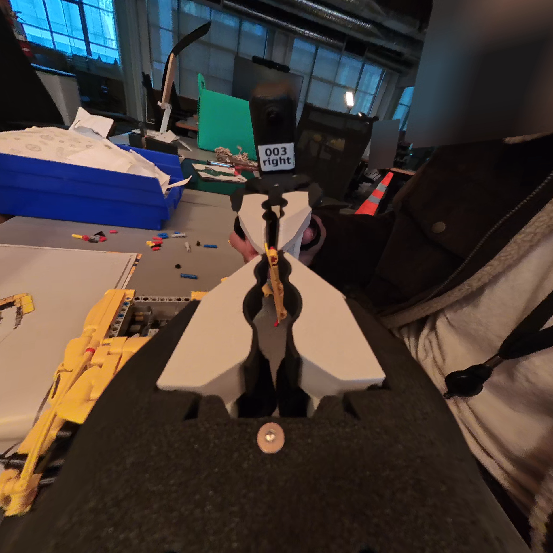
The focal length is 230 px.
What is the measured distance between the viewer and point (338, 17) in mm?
4348

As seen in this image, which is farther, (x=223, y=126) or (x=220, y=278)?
(x=223, y=126)

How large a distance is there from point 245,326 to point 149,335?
0.162m

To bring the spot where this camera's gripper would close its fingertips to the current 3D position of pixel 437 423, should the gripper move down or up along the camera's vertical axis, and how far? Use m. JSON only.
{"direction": "down", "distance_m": 0.050}

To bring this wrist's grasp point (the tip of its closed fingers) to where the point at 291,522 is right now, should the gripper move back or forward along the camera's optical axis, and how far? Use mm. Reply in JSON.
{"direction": "back", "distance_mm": 114}

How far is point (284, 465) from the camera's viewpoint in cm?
4.6

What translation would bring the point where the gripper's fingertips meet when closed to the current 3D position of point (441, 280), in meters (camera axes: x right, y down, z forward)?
(0.217, 0.020, 0.153)

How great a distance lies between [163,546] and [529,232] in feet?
1.070

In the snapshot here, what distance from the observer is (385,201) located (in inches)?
116.56

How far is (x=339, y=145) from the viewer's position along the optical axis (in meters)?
1.161

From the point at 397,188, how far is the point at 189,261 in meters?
3.299

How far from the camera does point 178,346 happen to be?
7.5 centimetres

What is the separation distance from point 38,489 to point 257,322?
0.216 metres

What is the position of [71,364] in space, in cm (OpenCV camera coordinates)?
(-15.1, 6.5, 17.1)

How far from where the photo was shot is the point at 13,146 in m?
0.373

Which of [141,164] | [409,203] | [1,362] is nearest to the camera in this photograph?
[1,362]

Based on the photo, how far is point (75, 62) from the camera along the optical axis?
444.0 cm

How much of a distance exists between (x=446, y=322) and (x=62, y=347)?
0.450m

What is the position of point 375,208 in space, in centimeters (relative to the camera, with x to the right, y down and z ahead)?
(88.4, -61.1, 208.0)

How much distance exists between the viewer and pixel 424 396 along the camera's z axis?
6.2 cm

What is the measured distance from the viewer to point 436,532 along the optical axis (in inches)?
1.51

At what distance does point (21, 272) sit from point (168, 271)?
16.7cm

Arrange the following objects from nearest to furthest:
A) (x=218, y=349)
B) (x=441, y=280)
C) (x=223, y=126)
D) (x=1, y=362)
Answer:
(x=218, y=349) → (x=1, y=362) → (x=441, y=280) → (x=223, y=126)

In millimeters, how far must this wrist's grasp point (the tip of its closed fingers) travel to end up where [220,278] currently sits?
235

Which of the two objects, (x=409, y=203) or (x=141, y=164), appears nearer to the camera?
(x=409, y=203)

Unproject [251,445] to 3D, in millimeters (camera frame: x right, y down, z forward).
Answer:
(-5, 35, 48)

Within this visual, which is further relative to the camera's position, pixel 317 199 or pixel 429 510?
pixel 317 199
